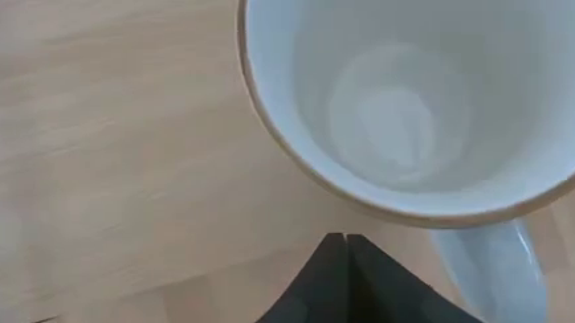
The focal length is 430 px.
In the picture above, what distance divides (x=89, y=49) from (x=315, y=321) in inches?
8.92

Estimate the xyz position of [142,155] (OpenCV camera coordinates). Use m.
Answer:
(-0.075, -0.003, 0.229)

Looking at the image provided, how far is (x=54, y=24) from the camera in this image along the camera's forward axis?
247 millimetres

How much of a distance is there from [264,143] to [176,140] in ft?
0.152

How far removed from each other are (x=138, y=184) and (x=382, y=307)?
18.4 cm

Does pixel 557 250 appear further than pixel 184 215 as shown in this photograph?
Yes

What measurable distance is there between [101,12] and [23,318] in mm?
170

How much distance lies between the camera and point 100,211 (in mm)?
230

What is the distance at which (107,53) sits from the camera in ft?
0.784

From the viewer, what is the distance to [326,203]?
20.9cm

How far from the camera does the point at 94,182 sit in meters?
0.233

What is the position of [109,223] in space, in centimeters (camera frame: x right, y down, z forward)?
(-9.3, 3.3, 22.9)

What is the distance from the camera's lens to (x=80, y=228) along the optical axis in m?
0.231

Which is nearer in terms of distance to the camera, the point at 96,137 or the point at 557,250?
the point at 96,137

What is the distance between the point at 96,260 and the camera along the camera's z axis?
0.228 m

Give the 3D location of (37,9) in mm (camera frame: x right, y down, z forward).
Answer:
(-137, -83, 249)

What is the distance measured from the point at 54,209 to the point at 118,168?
0.042 m

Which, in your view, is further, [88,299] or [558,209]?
[558,209]

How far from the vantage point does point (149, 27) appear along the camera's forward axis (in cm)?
23.6

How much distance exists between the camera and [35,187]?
0.238 metres

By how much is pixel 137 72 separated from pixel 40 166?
0.241 ft
